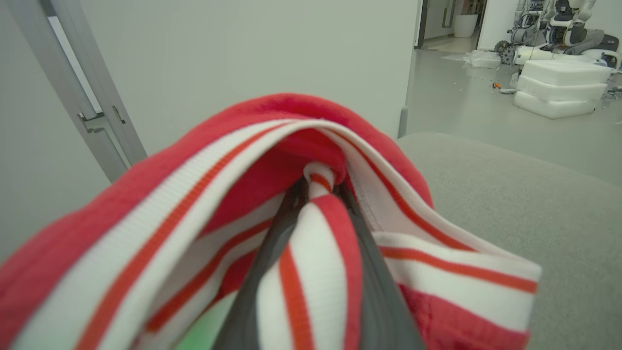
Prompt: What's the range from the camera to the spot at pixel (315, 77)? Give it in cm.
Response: 68.0cm.

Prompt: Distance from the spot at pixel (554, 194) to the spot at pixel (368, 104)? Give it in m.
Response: 0.634m.

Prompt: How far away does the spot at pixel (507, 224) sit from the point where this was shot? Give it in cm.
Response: 28.8cm.

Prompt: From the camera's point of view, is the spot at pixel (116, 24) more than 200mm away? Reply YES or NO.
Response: YES.

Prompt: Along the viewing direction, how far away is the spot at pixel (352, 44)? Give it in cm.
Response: 72.4cm.

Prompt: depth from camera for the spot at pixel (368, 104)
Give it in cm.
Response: 88.5cm.

